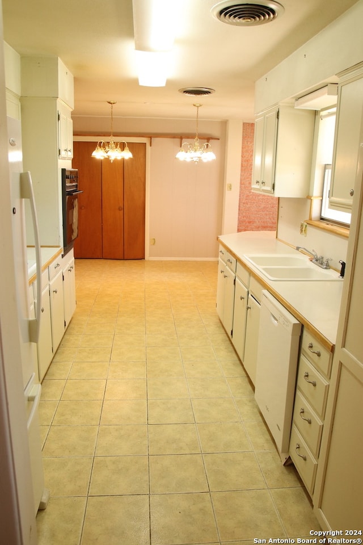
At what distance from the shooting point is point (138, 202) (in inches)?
297

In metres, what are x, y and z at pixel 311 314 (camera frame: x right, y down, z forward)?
(0.66, 0.21, 2.17)

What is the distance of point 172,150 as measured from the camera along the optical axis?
738 centimetres

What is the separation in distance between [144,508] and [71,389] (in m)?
1.33

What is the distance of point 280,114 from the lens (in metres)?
3.61

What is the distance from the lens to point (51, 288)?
346 centimetres

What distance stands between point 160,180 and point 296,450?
233 inches

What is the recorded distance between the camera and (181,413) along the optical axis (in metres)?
2.90

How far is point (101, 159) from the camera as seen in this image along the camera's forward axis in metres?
7.36

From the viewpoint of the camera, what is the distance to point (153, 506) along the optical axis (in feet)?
6.78

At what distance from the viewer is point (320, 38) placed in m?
2.75

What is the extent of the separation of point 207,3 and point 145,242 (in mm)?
5558

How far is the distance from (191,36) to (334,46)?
954mm

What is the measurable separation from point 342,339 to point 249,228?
604cm

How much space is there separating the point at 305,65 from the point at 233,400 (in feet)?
8.00

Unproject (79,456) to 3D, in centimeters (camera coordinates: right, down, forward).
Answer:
(-58, 105, 242)

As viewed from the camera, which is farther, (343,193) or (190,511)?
(343,193)

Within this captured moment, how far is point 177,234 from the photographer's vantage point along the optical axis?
25.3 feet

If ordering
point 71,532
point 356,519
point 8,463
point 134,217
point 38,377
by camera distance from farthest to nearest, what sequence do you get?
1. point 134,217
2. point 38,377
3. point 71,532
4. point 356,519
5. point 8,463

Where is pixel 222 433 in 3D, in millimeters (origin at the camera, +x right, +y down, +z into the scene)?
(256, 1014, 2676)

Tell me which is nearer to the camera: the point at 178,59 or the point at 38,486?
the point at 38,486

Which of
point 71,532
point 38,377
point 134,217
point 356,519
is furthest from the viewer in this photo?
point 134,217

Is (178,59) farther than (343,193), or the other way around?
(178,59)
